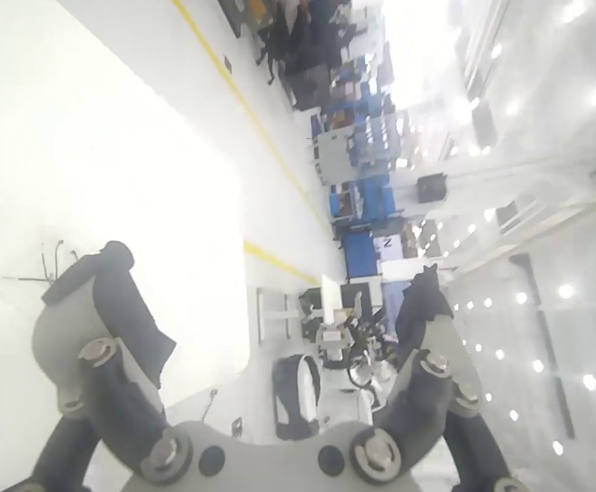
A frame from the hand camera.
Point x=539, y=471 is at a depth of 4.48 meters.
The range from the camera to point x=468, y=284 is 6.57 meters.
When point x=28, y=48 and point x=490, y=254 are compared by distance to the camera, the closer is point x=28, y=48.
